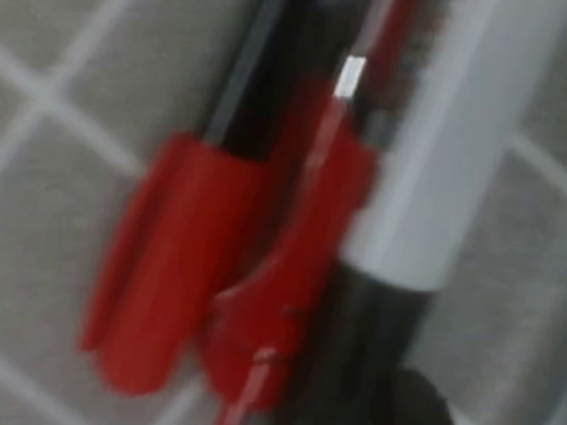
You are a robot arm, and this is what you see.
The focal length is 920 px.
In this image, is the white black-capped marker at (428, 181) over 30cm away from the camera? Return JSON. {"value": false}
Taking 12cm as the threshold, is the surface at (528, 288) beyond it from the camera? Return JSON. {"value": true}
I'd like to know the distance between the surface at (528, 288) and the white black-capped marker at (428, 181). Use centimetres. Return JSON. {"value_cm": 3.2}
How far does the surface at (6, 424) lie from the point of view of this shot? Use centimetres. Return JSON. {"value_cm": 15.7}
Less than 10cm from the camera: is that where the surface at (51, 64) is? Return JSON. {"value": false}
